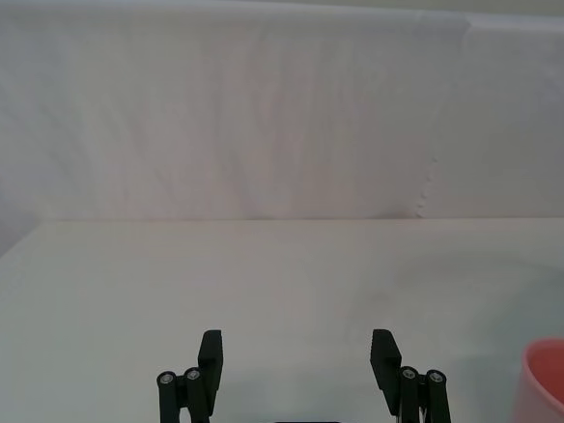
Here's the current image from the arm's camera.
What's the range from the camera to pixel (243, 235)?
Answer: 559mm from the camera.
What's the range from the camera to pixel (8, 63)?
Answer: 467mm from the camera.
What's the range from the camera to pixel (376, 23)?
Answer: 489mm from the camera.
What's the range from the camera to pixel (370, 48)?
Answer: 502mm from the camera.
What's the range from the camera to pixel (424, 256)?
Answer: 521mm from the camera.
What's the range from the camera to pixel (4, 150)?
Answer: 516mm from the camera.
